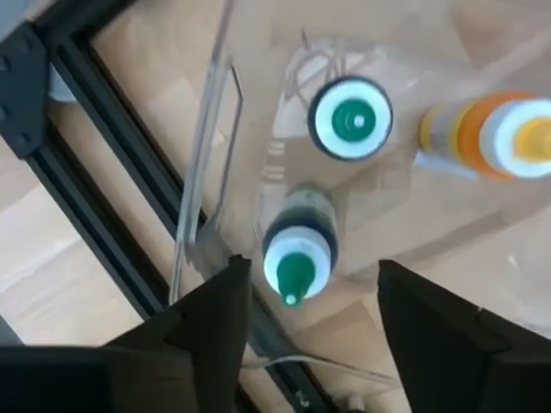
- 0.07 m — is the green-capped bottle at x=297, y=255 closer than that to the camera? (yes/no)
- No.
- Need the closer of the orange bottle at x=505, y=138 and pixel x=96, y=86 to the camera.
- The orange bottle at x=505, y=138.
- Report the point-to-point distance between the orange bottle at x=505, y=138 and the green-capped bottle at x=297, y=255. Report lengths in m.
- Around 0.085 m.
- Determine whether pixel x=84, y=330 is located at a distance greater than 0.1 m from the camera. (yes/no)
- Yes.
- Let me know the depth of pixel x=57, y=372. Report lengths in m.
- Around 0.035 m.
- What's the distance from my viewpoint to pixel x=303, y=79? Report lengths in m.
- Around 0.228 m.
